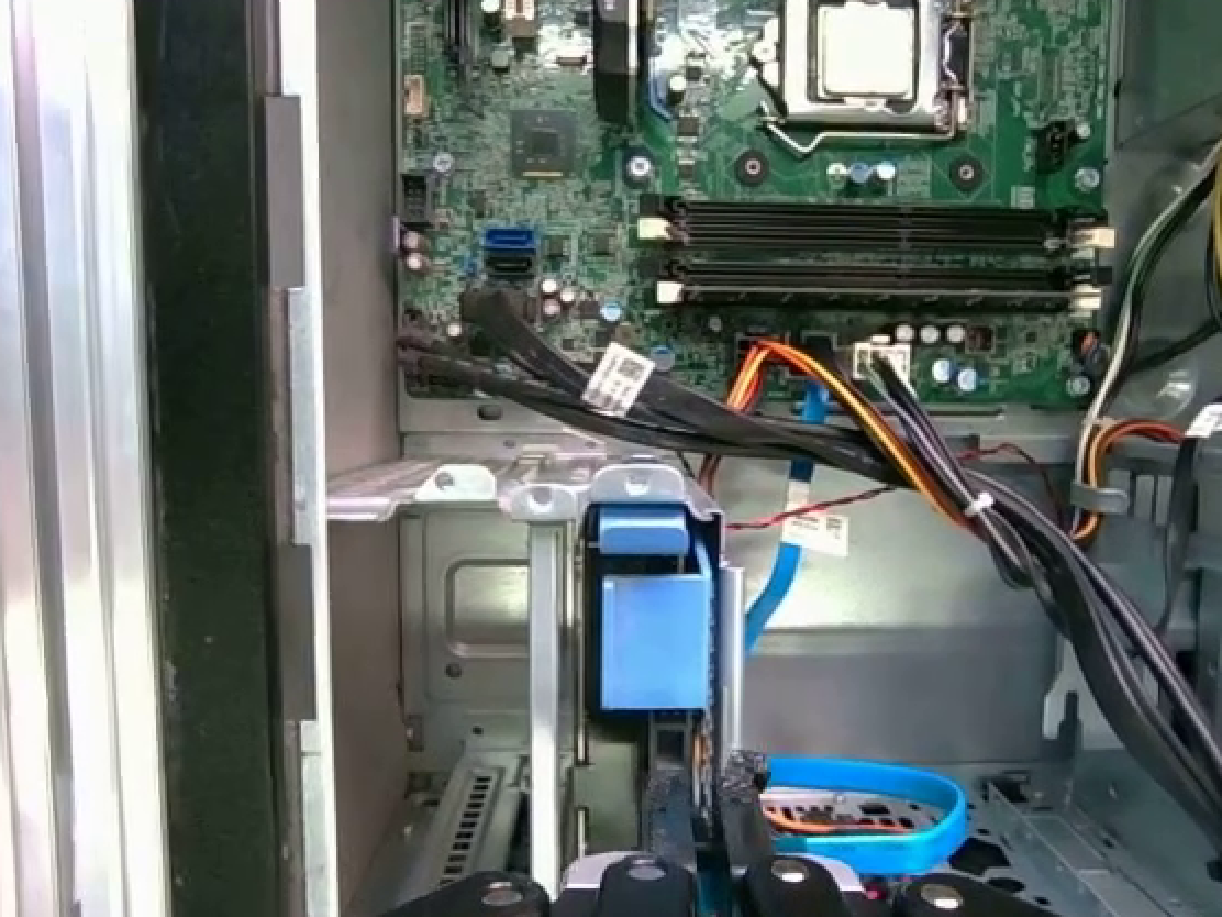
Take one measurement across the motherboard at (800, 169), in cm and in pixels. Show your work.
Physical size ≈ 24.1 cm
Edge pixels: (401, 169), (1102, 169)
Size in the image = 1102 − 401 = 701 px
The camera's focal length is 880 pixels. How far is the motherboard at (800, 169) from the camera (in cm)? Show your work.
Depth = focal length × physical size / size in the image = 880 × 24.1 / 701 = 30.3 cm
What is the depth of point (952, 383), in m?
0.305
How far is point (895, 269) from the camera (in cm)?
29.4
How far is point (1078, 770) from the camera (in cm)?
32.4
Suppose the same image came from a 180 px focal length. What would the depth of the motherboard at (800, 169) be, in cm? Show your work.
Depth = focal length × physical size / size in the image = 180 × 24.1 / 701 = 6.2 cm
